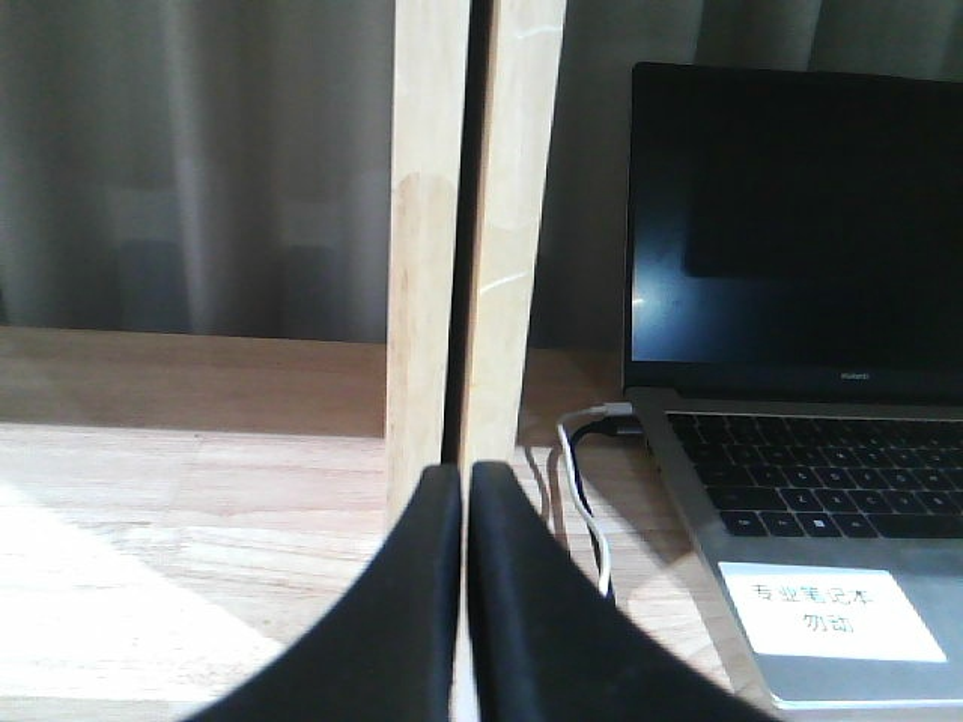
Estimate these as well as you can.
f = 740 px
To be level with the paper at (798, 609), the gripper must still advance 5.9 in.
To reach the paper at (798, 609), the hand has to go right.
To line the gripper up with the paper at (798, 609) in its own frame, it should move 5.7 in to the right and 6.2 in down.
